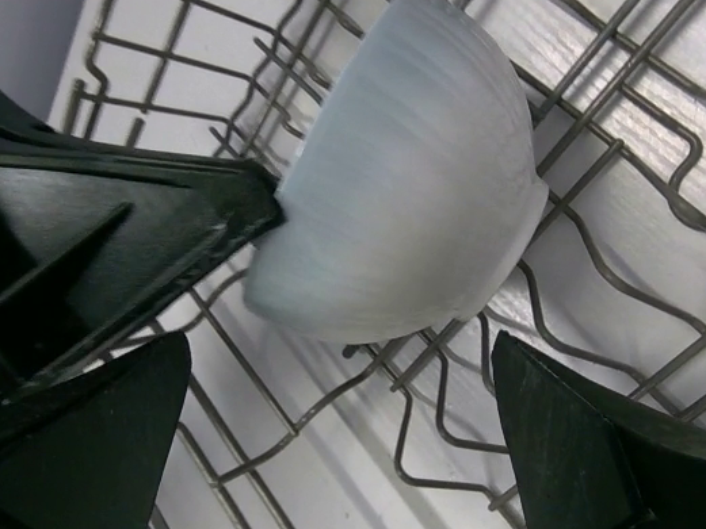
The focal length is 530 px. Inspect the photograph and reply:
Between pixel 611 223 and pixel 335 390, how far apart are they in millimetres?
150

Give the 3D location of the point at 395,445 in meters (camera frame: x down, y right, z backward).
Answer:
(0.094, 0.022, -0.271)

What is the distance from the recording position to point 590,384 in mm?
103

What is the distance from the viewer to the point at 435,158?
0.408 ft

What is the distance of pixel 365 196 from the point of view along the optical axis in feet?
0.41

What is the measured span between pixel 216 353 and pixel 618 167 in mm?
262

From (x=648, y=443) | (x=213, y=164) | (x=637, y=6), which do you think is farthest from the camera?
(x=637, y=6)

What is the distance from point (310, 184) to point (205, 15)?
0.864ft

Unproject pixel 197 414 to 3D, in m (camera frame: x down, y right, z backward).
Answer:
(0.105, -0.109, -0.369)

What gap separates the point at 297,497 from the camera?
1.039 ft

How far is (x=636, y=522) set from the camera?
7.0 centimetres

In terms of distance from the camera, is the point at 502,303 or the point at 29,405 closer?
the point at 29,405

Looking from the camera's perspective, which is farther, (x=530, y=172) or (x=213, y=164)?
(x=530, y=172)

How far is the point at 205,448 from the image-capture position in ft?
1.20

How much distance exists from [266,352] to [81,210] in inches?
7.95

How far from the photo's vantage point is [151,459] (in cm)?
12.2

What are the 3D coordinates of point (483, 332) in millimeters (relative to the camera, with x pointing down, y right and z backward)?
(30, 58, -236)

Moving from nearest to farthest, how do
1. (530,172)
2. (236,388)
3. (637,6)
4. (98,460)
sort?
(98,460)
(530,172)
(637,6)
(236,388)

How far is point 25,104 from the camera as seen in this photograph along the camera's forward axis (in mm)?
488

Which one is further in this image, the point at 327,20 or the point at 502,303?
the point at 327,20

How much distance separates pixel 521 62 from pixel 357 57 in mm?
123

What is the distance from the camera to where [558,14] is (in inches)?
8.30

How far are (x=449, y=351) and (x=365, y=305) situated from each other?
124 mm
